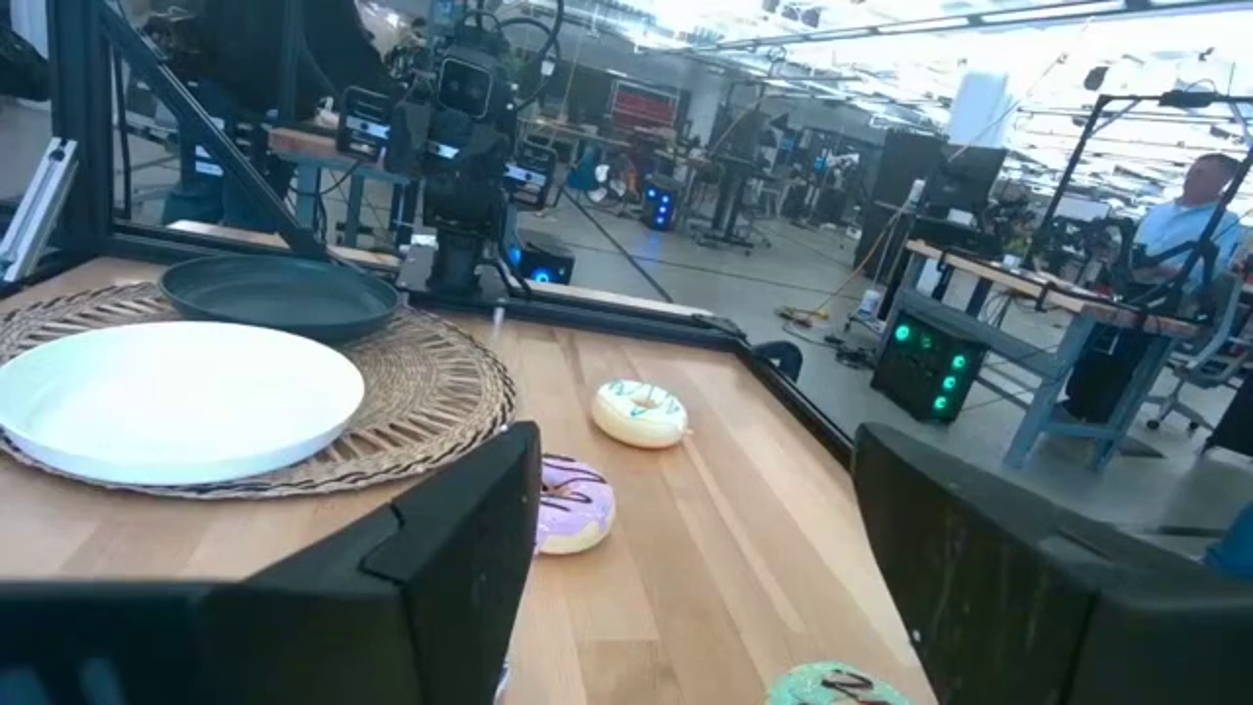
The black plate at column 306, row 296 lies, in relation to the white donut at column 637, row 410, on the left side of it in the image.
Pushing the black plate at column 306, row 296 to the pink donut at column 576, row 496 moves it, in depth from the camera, closer
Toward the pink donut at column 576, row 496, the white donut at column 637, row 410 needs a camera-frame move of 4 centimetres left, 4 centimetres down and 15 centimetres back.
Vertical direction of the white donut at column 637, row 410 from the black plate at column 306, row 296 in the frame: down
